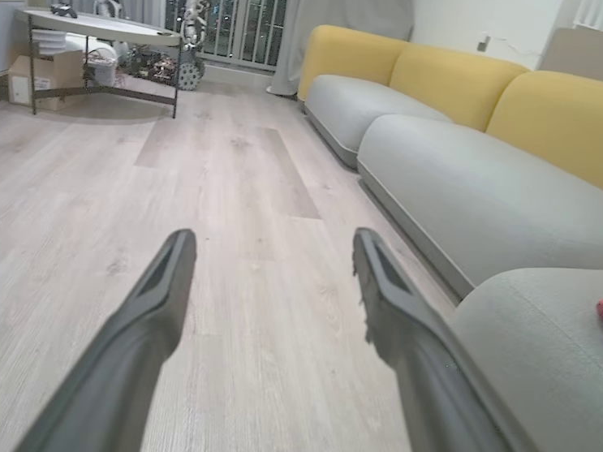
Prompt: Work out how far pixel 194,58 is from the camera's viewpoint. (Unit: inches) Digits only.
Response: 117.8

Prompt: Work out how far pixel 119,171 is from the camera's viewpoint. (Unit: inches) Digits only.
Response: 58.7

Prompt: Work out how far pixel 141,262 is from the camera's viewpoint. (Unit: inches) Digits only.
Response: 41.1

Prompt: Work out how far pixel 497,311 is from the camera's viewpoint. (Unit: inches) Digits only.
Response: 25.9

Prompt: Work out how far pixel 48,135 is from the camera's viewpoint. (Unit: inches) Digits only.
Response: 65.5

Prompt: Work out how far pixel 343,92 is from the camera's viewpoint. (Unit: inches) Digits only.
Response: 87.2

